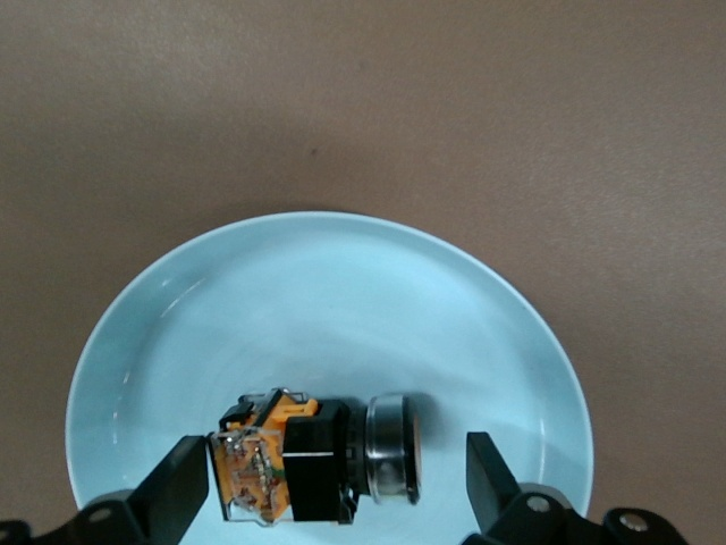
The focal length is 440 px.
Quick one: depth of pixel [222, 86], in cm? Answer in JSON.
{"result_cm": 14.6}
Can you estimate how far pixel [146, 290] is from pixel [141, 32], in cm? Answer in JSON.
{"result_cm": 8.5}
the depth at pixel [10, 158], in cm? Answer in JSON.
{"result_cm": 15.5}
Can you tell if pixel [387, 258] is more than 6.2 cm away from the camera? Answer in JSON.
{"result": true}
